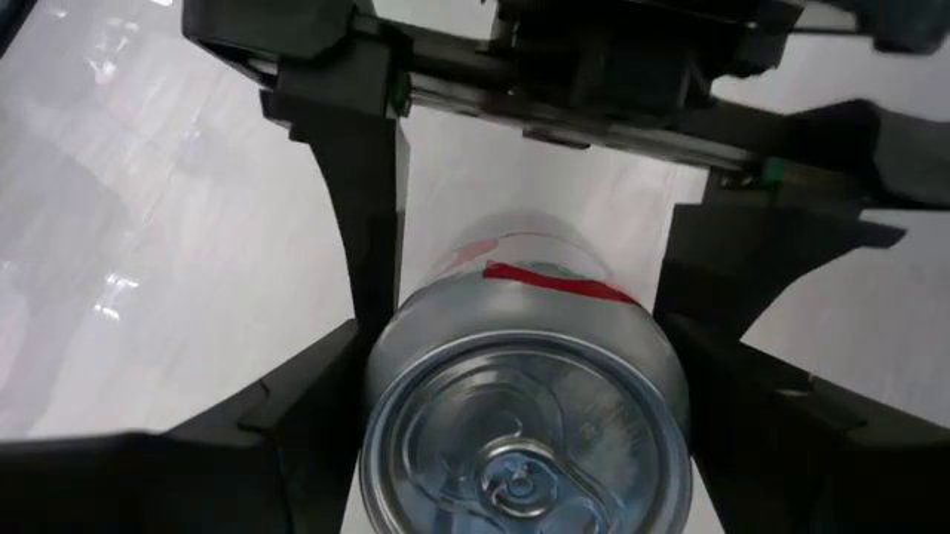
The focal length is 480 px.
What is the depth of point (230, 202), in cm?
28.0
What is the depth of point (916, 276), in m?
0.255
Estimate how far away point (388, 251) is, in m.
0.114
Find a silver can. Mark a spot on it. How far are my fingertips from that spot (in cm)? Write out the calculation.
Where the fingertips would meet: pixel (519, 349), depth ≈ 10.9 cm
Silver can: pixel (529, 399), depth ≈ 8.0 cm
Ahead = object depth − fingertip depth = 8.0 − 10.9 = -2.9 cm
Right of the fingertips ≈ -0.1 cm
Down from the fingertips ≈ 0.3 cm
Distance = √(ahead² + right² + down²) = √((-2.9)² + (-0.1)² + 0.3²) = 2.9 cm
